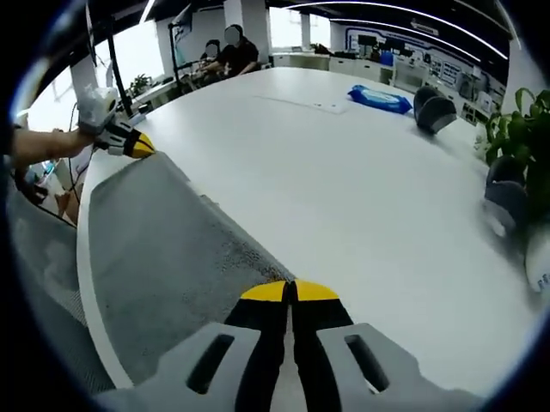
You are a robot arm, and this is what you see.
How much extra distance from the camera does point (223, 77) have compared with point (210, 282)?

Something like 67.6 inches.

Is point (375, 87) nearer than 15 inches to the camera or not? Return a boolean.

False

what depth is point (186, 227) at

Close to 6.5 inches.

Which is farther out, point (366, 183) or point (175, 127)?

Point (175, 127), by depth.

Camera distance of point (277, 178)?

It's 8.4 inches away.

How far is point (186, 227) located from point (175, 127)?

I get 13.4 inches.

